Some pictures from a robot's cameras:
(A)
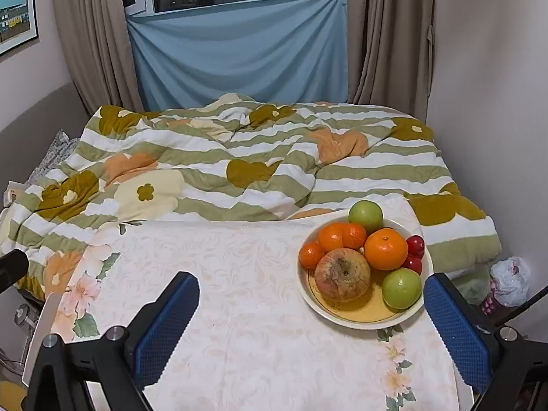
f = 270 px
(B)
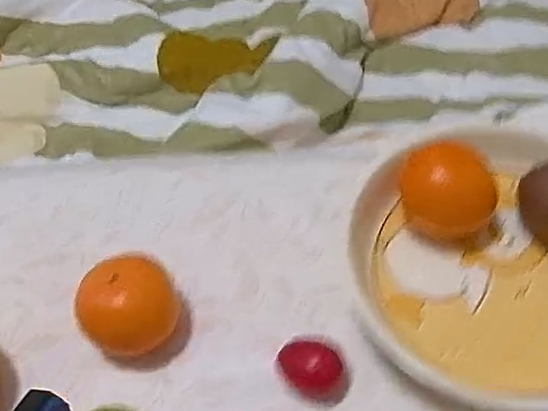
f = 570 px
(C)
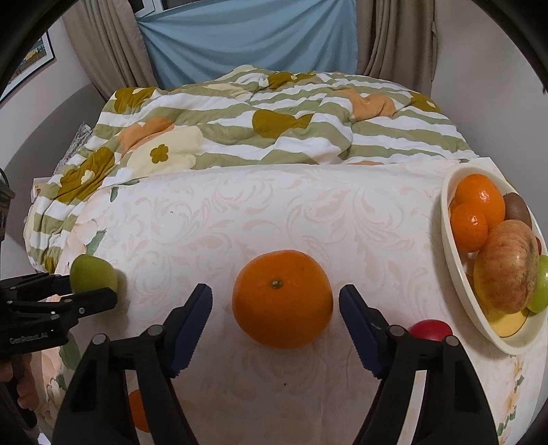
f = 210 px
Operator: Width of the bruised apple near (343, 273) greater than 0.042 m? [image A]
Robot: yep
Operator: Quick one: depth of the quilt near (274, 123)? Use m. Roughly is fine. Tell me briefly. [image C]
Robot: The range from the camera to the quilt near (274, 123) is 0.52 m.
